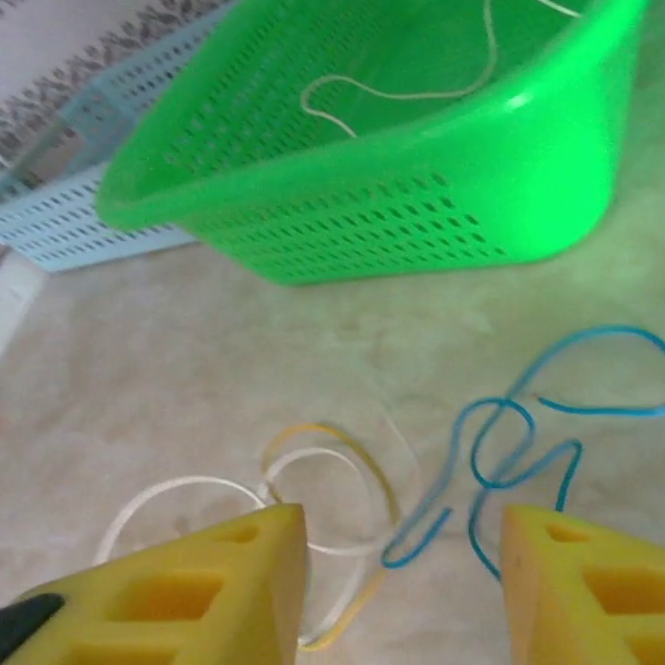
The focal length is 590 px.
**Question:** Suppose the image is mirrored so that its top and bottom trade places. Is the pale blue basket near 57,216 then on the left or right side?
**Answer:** Left.

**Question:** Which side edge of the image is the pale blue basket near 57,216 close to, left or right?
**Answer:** Left.

